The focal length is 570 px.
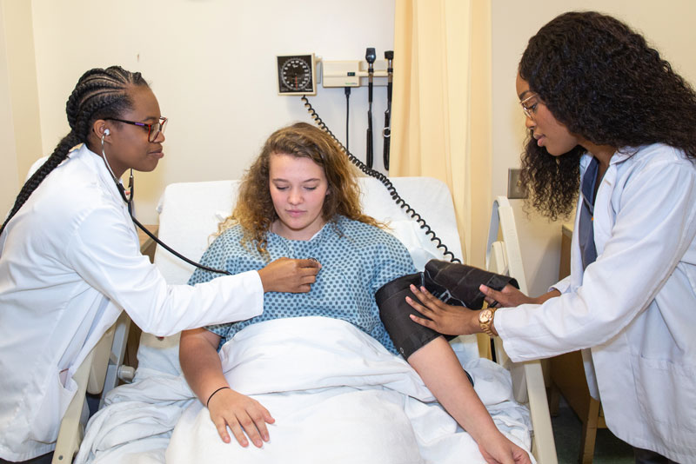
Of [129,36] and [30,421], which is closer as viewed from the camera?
[30,421]

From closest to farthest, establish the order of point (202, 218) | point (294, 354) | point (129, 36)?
1. point (294, 354)
2. point (202, 218)
3. point (129, 36)

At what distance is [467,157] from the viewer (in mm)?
1890

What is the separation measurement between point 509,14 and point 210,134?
4.31ft

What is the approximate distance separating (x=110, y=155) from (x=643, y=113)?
1174 millimetres

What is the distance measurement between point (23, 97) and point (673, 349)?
2.34 meters

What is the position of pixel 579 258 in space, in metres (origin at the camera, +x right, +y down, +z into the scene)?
(0.59, 0.07, 1.44)

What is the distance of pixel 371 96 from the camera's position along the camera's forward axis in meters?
2.30

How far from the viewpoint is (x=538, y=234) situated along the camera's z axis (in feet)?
8.11

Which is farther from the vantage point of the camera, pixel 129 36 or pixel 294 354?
pixel 129 36

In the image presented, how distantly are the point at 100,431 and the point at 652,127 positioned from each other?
4.55 feet

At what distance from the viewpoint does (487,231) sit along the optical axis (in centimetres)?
212

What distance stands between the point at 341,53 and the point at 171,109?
74cm

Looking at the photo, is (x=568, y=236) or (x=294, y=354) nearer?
(x=294, y=354)

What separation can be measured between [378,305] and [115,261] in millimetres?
711

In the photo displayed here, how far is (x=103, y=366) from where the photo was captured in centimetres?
154

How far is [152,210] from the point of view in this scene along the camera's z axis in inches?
96.8

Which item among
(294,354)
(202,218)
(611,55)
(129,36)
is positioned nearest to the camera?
(611,55)

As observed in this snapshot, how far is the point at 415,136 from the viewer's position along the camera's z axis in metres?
2.14

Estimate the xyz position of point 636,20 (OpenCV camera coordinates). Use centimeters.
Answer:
(114, -84, 225)

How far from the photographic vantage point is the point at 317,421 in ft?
3.95

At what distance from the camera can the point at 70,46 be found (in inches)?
89.7

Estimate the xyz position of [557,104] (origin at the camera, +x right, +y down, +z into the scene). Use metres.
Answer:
(0.44, -0.27, 1.20)
